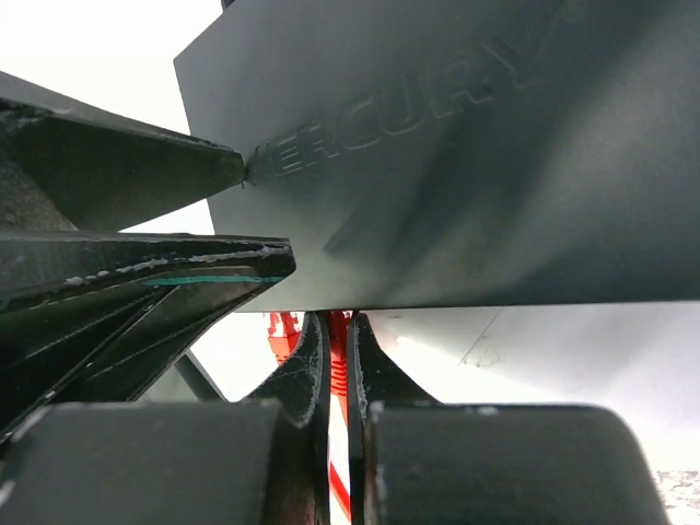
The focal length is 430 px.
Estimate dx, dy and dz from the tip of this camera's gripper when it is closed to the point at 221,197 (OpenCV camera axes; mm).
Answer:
(-44, -45, 6)

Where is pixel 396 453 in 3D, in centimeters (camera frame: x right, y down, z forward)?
(0.4, 1.4, 3.2)

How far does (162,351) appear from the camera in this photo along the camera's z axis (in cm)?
11.3

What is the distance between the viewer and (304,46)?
0.11 metres

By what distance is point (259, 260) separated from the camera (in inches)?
4.36

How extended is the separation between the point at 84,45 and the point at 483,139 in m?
0.28

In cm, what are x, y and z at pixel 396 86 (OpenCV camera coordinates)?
(1.1, -4.1, 9.9)

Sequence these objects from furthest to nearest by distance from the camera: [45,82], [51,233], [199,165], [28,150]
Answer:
[45,82]
[199,165]
[28,150]
[51,233]

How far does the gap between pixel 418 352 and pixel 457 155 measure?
7.4 centimetres

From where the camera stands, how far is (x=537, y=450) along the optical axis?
32 millimetres

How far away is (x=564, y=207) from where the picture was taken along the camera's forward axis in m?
0.08

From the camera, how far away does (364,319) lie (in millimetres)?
135

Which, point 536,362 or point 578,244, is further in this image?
point 536,362

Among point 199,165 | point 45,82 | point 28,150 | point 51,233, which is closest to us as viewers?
point 51,233

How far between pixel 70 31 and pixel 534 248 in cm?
31.3

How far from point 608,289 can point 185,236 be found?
89mm

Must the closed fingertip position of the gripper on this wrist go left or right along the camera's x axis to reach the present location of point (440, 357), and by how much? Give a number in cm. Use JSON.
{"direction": "right", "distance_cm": 3.2}

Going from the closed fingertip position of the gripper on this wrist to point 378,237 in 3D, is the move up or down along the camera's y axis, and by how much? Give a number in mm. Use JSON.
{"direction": "up", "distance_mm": 27}

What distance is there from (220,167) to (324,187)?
0.04 m

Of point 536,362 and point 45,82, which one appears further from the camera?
point 45,82

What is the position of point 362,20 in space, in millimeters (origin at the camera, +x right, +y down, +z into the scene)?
(3, -58, 101)

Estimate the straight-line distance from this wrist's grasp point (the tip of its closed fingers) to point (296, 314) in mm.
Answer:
20

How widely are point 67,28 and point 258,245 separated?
10.44 inches

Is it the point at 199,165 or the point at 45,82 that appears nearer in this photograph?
the point at 199,165

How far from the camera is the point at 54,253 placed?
0.249 ft

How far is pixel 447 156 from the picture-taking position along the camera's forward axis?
3.72 inches

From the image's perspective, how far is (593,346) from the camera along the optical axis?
0.11 m
